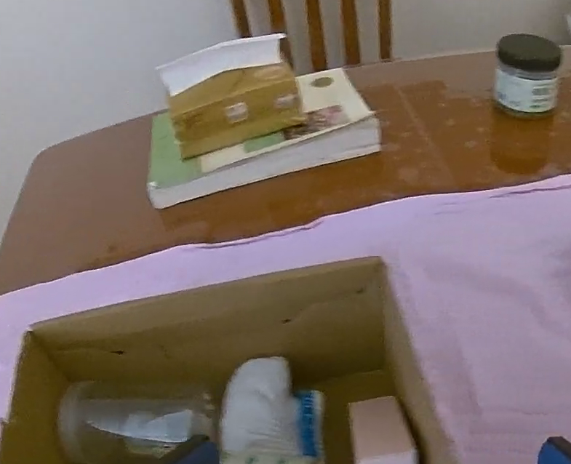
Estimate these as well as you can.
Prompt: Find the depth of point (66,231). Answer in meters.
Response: 0.556

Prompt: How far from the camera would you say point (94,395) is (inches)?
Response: 12.4

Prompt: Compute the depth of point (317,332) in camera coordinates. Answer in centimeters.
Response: 32.3

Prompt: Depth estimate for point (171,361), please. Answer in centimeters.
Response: 32.9

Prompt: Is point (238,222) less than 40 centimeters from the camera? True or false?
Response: False

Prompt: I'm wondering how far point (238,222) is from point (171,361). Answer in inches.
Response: 7.8

